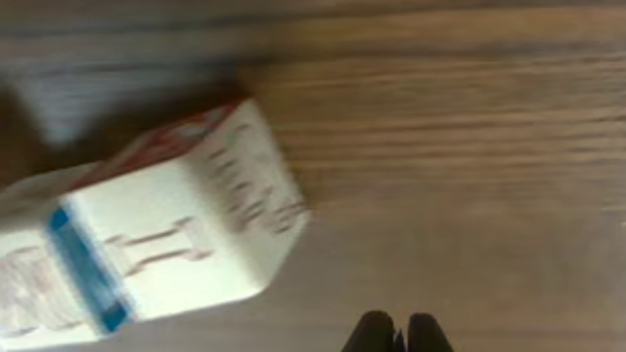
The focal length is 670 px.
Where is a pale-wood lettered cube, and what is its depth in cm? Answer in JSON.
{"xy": [27, 280], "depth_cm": 13.4}
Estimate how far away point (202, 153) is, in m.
0.12
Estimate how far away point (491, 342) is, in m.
0.15
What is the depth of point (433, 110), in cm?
13.5
